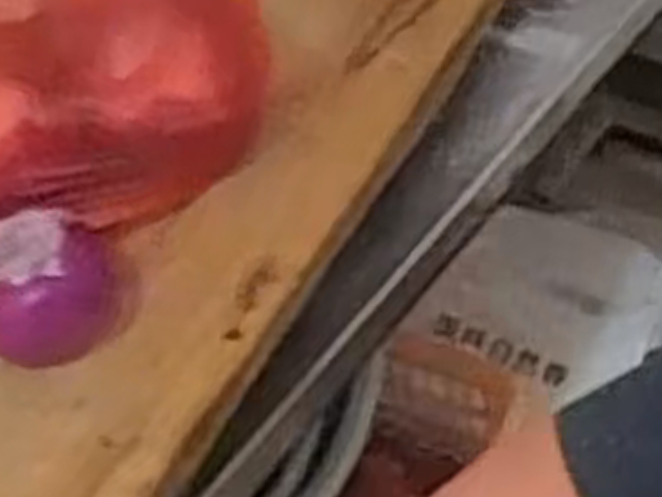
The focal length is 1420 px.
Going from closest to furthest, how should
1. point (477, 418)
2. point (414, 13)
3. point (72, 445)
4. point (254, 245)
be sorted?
1. point (72, 445)
2. point (254, 245)
3. point (414, 13)
4. point (477, 418)

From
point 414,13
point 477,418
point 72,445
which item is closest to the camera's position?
point 72,445

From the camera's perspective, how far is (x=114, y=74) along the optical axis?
0.823 m

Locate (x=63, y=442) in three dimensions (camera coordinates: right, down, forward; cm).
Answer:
(-14.2, 10.4, 77.3)

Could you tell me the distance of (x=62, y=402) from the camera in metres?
0.788

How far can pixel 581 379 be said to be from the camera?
1381 mm

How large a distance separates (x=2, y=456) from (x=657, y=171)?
1.097 m

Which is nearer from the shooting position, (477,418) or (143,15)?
(143,15)

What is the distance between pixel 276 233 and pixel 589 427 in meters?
0.444

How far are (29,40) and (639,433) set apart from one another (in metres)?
0.492

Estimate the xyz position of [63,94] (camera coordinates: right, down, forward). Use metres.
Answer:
(-0.151, -0.087, 0.824)

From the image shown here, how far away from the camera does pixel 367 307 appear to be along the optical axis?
0.927 meters

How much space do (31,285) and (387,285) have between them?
0.253 m

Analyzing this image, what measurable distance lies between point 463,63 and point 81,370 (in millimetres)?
381

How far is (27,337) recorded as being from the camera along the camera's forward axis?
0.793 metres

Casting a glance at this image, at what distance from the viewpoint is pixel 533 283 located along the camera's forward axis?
53.90 inches

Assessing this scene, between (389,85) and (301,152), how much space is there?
4.12 inches

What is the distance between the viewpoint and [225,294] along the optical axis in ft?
2.700

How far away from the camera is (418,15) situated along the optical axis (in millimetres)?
1005

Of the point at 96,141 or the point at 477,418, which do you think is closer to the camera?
the point at 96,141

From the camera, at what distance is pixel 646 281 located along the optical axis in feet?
4.533

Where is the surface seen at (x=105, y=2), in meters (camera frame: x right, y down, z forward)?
(-0.125, -0.137, 0.808)

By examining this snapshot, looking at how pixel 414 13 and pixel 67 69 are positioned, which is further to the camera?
pixel 414 13
